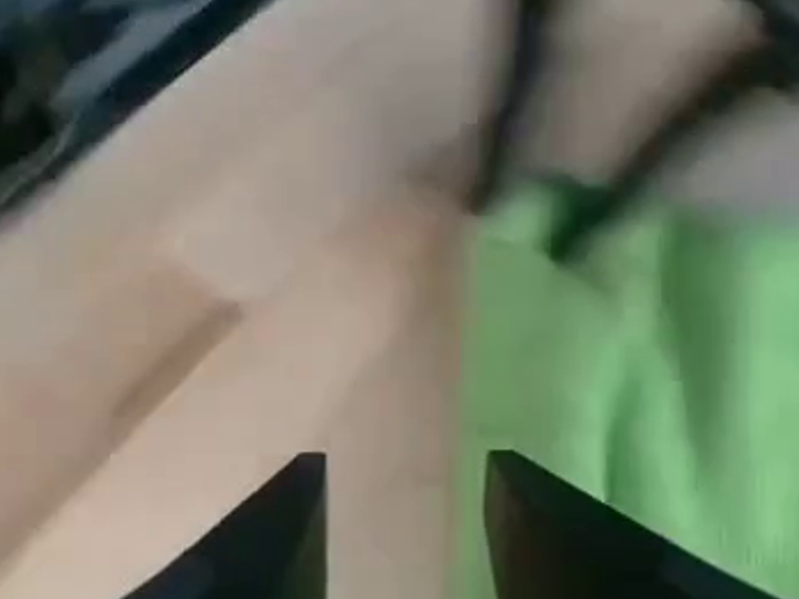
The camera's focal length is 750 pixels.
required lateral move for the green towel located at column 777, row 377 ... Right
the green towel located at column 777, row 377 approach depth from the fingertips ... 8 cm
